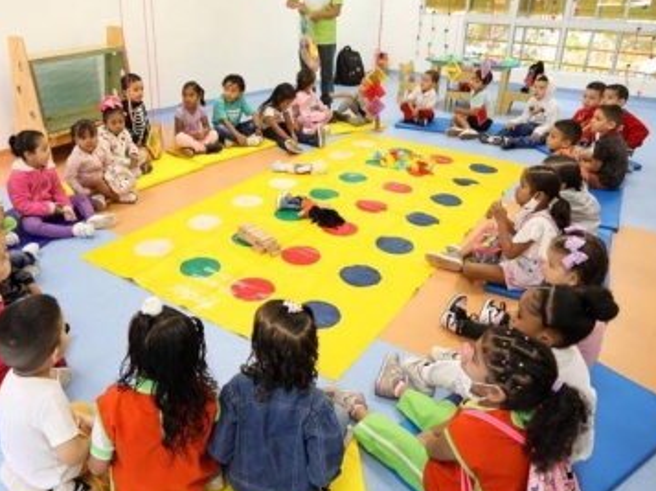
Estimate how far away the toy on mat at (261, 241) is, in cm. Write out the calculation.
Edge pixels: (237, 226), (280, 253)
True size ~ 28.1 cm
Size in pixels = sqrt((280 - 237)**2 + (253 - 226)**2) = 51 px
Focal length ~ 530 px
Depth = focal length * true size / size in pixels = 530 * 28.1 / 51 = 292.0 cm
